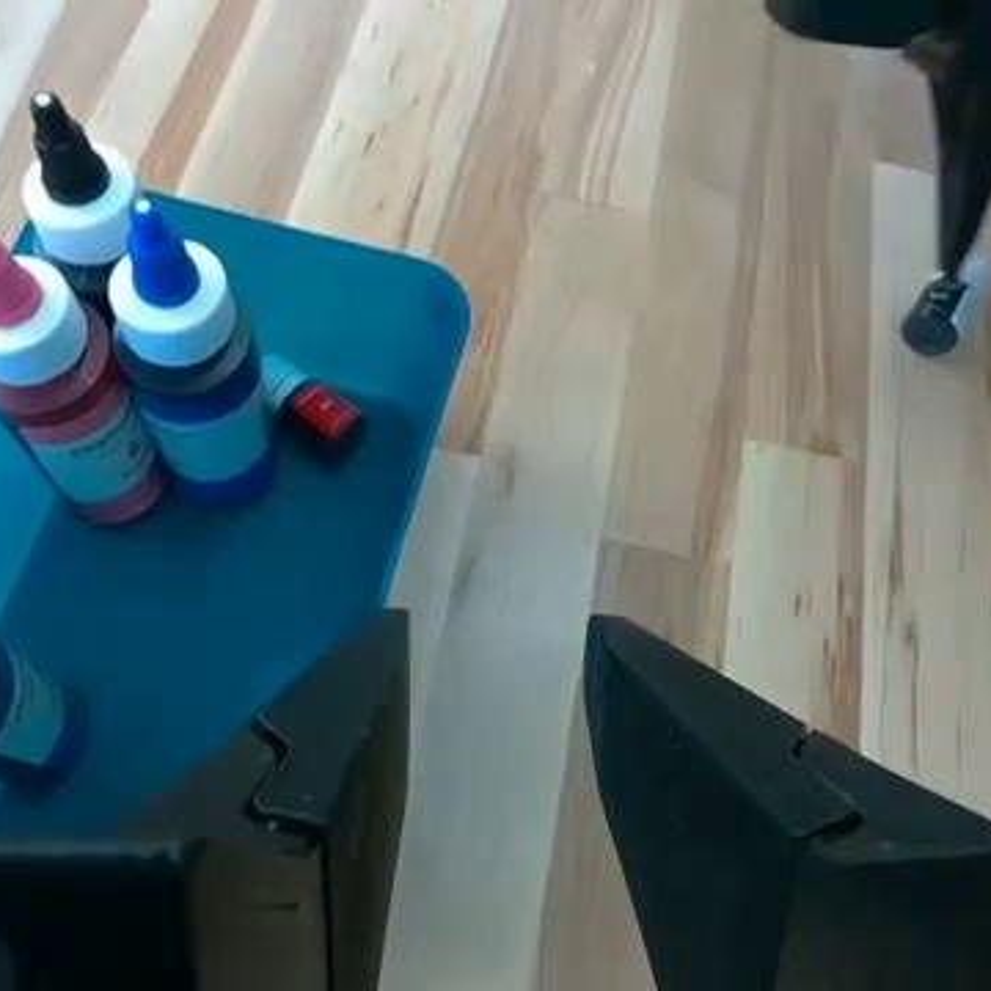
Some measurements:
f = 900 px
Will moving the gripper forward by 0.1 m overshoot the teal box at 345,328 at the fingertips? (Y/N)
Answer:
N
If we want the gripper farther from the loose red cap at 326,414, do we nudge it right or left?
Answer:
Right
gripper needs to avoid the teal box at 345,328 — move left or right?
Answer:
Right
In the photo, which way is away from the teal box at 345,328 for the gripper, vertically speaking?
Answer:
Down
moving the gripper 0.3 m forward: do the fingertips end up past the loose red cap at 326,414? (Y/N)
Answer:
Y
